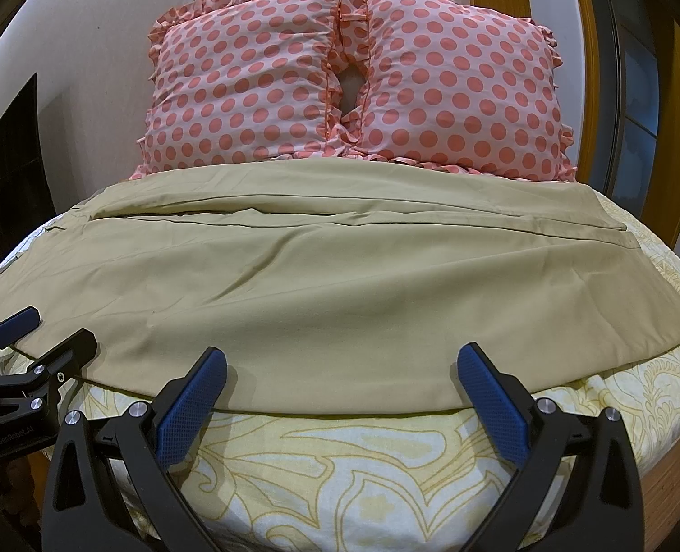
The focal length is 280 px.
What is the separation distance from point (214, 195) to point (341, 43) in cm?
42.0

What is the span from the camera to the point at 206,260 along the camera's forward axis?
0.568 feet

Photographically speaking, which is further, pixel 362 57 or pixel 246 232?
pixel 362 57

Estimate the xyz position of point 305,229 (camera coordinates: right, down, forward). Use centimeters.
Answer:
(-2.4, -3.3, 19.1)

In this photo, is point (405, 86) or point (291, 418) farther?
point (405, 86)

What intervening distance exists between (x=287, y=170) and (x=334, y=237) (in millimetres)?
231

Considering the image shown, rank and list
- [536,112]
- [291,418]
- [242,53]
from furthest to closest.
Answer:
[242,53] > [536,112] > [291,418]

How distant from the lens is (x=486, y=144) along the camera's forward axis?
36.1cm

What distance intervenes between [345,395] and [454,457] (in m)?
0.049

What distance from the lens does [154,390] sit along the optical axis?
97mm

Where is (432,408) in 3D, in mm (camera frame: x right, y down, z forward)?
(36, 52, 95)

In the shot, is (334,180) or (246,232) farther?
(334,180)

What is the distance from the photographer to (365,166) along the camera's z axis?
1.163 ft

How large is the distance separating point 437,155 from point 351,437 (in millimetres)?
423

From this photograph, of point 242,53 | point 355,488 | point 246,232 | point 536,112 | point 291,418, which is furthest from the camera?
point 242,53

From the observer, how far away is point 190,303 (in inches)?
5.77

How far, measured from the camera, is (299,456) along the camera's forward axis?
8.3 cm

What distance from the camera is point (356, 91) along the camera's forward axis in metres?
0.473

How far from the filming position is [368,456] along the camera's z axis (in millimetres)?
82

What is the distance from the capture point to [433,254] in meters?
0.181

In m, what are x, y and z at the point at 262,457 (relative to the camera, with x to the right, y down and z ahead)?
(-0.028, 0.065, 0.081)

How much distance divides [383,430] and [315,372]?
0.119 feet

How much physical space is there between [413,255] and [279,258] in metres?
0.088
